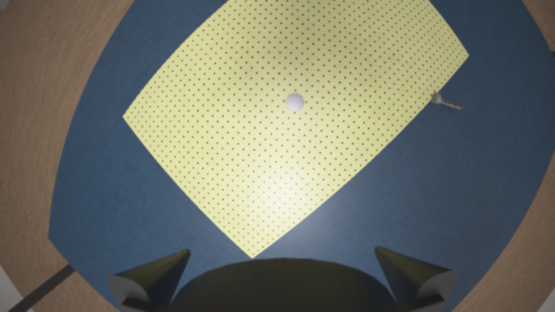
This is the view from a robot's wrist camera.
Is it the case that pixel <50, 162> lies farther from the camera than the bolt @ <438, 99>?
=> Yes
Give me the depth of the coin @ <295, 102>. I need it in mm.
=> 306
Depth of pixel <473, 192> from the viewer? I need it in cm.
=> 31.8
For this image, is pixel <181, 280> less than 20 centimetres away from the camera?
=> No
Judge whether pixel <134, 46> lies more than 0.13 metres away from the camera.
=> Yes
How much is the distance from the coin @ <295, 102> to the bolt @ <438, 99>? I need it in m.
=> 0.219
